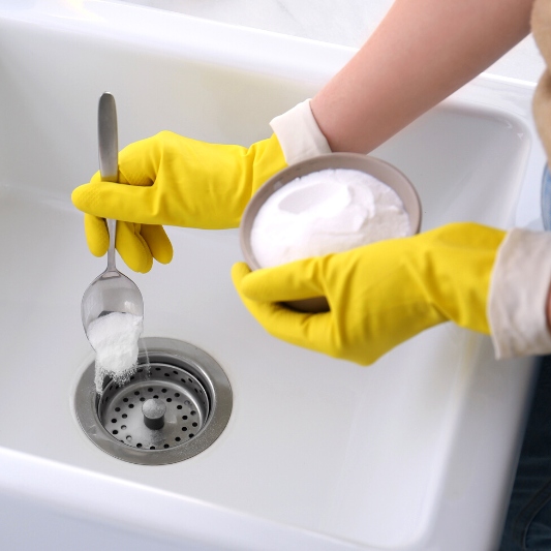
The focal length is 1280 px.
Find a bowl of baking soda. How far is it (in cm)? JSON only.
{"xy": [327, 213], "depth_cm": 77.7}
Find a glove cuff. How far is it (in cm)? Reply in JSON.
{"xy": [525, 292], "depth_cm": 71.5}
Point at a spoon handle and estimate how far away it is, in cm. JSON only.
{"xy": [109, 160], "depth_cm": 86.4}
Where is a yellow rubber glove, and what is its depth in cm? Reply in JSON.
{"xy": [378, 291], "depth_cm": 74.9}
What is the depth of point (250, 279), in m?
0.761
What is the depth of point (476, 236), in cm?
76.0
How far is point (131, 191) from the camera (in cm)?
87.3
